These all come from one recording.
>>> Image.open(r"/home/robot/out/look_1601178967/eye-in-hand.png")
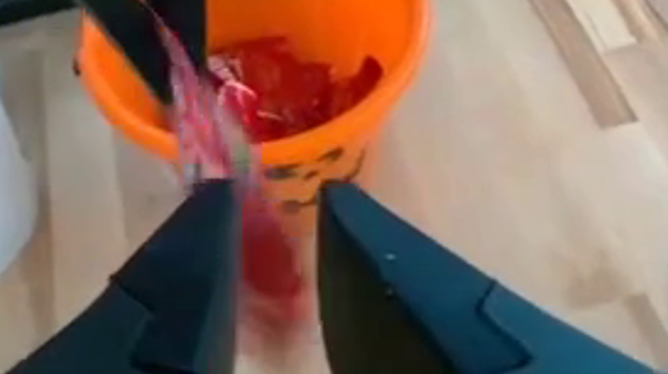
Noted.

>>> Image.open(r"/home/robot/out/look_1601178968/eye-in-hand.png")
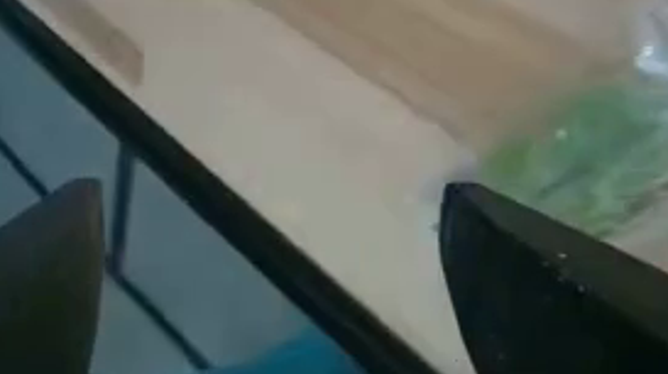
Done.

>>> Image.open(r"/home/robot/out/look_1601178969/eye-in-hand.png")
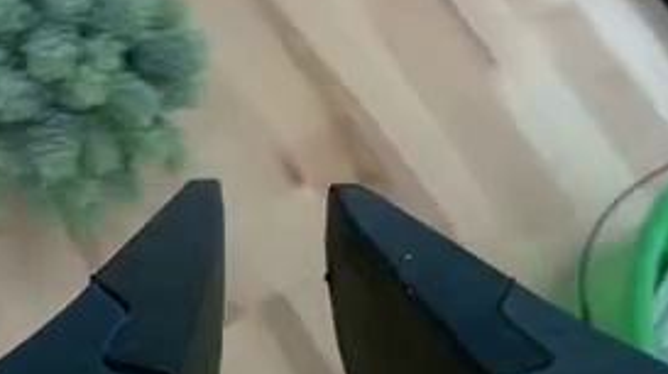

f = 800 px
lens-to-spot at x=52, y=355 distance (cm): 6
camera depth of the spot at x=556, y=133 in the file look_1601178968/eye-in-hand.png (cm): 16
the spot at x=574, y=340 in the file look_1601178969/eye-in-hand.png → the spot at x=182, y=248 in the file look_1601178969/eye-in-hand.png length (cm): 4
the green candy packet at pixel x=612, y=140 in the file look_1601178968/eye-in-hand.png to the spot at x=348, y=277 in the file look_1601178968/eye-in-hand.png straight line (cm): 9
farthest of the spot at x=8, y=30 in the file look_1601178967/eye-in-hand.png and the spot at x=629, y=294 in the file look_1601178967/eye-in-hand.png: spot at x=8, y=30 in the file look_1601178967/eye-in-hand.png
